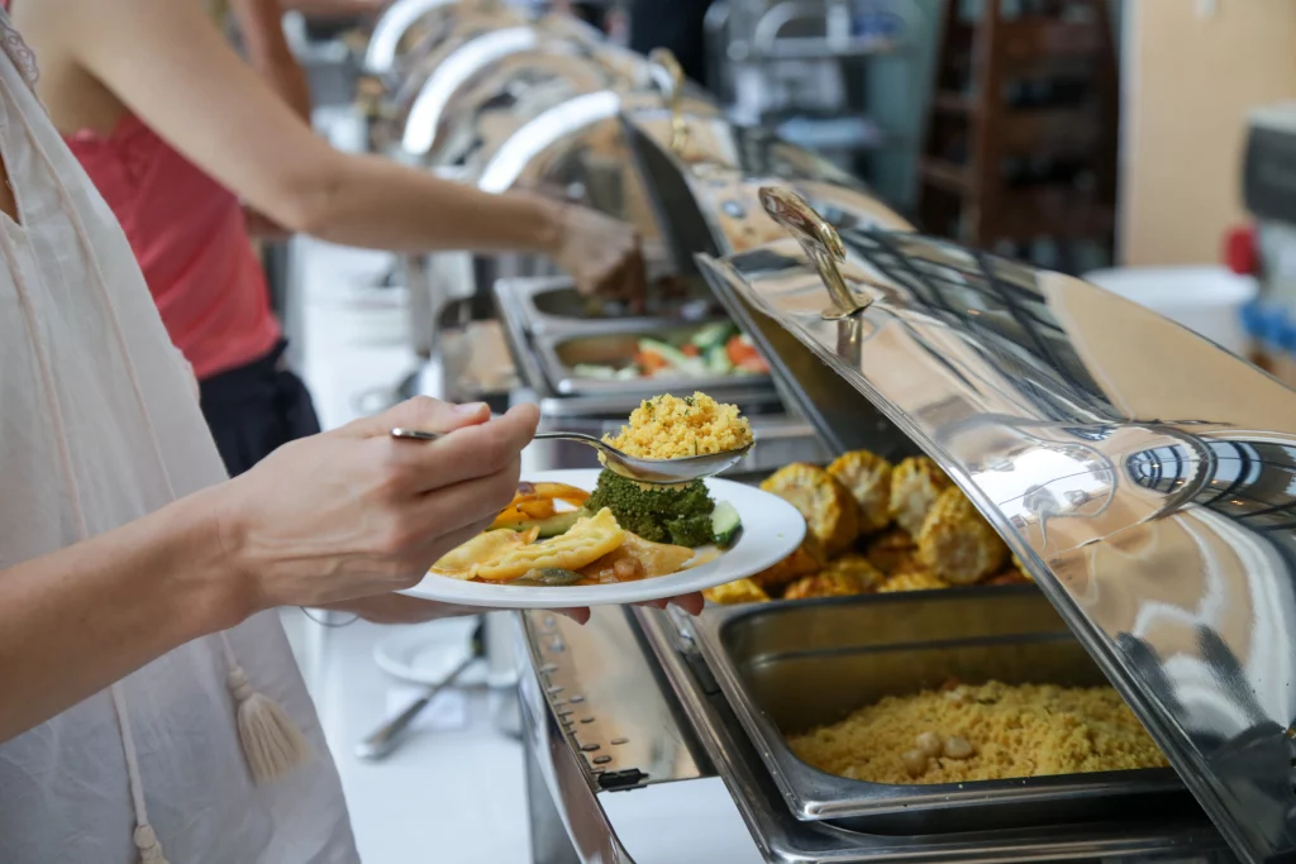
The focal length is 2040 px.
(1) Distance of pixel <961, 375> from the lens? Give it in inches. No need to be exact. Don't use digits.
Solution: Forty-four inches
(2) How far is the metal serving tray at pixel <911, 659> from me, looking through this camera? Give it in inches. No need to be exact. Don't use digits.
Solution: Fifty-two inches
(3) Calculate the distance from the metal spoon at pixel <630, 463> to the metal serving tray at pixel <911, 659>. Give it in inches. No need to be exact. Don't use digits.
Solution: Eleven inches
(4) I want to know how far the metal spoon at pixel <630, 463> is from the camera. Give it in inches. No need to be exact. Don't use digits.
Solution: Forty-six inches
(5) Pixel <838, 531> or pixel <63, 373>, which one's closer?
Solution: Pixel <63, 373>
(6) How much distance lies between pixel <961, 375> and the white oval plate at pixel <732, 564>, point to point? Give it in inches. No need to be exact. Don't use digits.
Solution: Seven inches
